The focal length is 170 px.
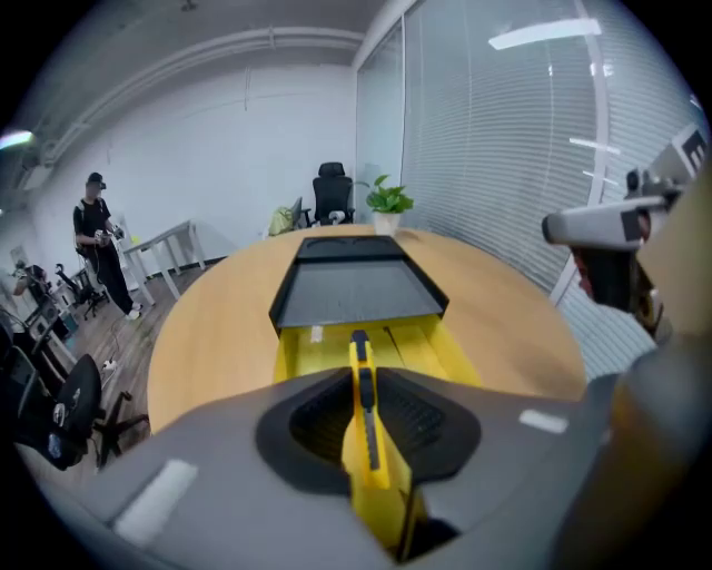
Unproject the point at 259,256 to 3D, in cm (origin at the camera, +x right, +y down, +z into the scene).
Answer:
(-30.4, -8.5, 47.2)

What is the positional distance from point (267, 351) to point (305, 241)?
0.765 ft

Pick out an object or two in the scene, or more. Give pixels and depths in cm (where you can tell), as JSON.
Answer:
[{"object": "utility knife", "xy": [364, 429]}, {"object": "drawer", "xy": [445, 345], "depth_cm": 18.6}]

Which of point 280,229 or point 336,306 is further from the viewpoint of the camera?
point 280,229

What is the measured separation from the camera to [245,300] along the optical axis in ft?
0.978

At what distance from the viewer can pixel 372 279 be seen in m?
0.253

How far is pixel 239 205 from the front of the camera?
1867 millimetres

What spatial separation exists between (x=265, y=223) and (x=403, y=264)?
242.1cm

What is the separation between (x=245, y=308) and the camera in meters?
0.277

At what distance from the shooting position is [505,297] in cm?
32.5

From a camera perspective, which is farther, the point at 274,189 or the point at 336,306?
the point at 274,189

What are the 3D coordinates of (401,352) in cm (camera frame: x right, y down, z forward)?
(5.6, 9.0, 20.9)

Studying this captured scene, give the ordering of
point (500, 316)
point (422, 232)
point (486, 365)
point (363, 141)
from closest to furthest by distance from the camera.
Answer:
point (486, 365)
point (500, 316)
point (422, 232)
point (363, 141)

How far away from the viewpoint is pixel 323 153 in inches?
72.59

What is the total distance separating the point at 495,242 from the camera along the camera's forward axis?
22.19 inches

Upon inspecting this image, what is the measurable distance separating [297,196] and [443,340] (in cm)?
243.6

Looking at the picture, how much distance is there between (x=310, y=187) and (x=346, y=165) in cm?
57.4

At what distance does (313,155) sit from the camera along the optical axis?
71.88 inches
